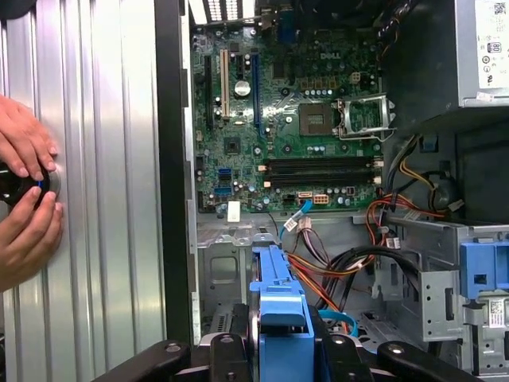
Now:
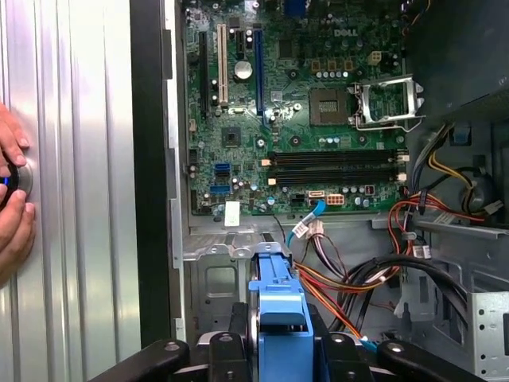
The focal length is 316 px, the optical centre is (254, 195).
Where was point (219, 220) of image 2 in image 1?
[222, 216]
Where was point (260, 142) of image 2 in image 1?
[257, 150]
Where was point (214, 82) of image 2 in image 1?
[217, 99]
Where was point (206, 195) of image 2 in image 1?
[211, 195]
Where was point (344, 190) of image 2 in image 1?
[329, 191]
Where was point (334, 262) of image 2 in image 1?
[320, 252]
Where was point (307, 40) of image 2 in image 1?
[297, 62]
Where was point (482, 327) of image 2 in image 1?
[429, 298]
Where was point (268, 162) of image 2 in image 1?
[264, 168]
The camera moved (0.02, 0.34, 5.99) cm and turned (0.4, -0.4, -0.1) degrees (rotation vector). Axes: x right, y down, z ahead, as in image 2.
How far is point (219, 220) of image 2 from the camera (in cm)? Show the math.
Same point in image 1: (222, 216)
Lens distortion: small
With the camera's turn undone = (222, 216) rotated by (-0.4, 0.4, 0.1) degrees = (224, 218)
Disparity in x = 224 − 219 = 5 px, too small to triangulate
Estimated depth ≈ 35.4 cm
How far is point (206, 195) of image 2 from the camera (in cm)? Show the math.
Same point in image 1: (211, 195)
Lens distortion: small
With the camera's turn undone = (211, 195) rotated by (-0.4, 0.4, 0.1) degrees = (213, 197)
Disparity in x = 213 − 206 = 7 px, too small to triangulate
Estimated depth ≈ 34.3 cm
